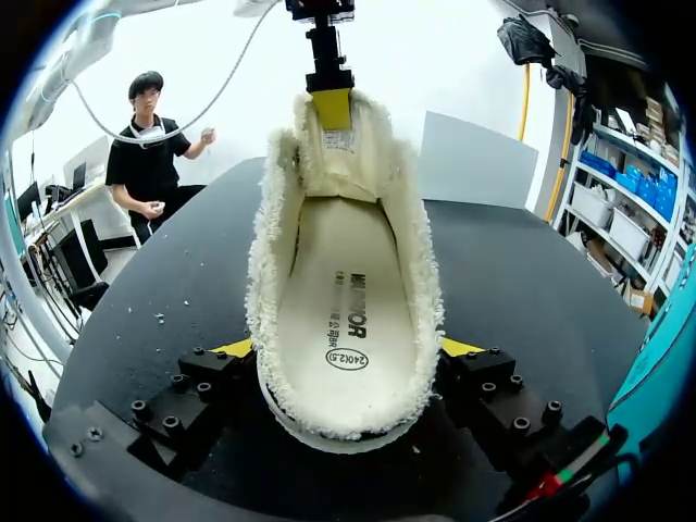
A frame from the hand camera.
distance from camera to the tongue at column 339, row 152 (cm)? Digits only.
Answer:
16.1
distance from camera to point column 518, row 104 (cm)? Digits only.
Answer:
102.3
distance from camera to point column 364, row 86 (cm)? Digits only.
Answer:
105.9
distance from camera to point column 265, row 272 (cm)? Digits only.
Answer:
8.5
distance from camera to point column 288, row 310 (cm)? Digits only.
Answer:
10.6
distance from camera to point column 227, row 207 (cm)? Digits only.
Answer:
28.3
